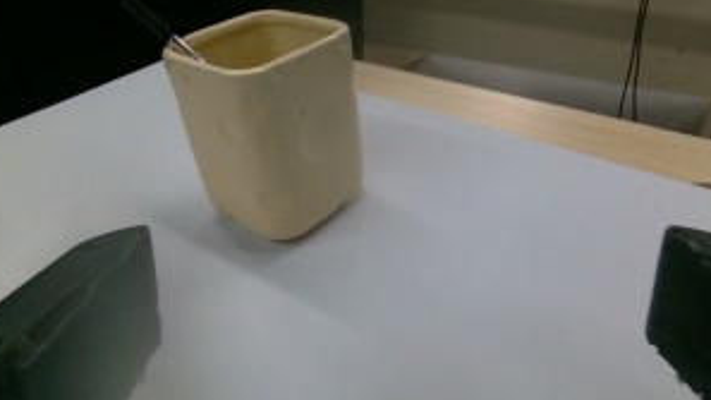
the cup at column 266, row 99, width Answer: I'd estimate 9.8 cm.
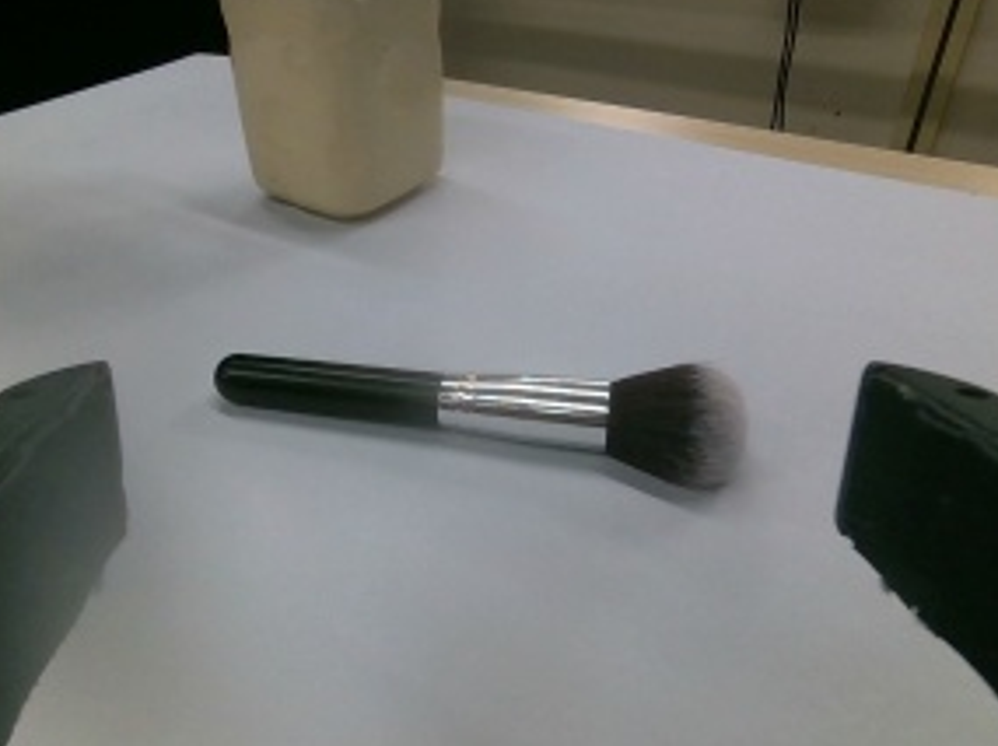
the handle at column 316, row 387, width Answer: I'd estimate 1.8 cm.
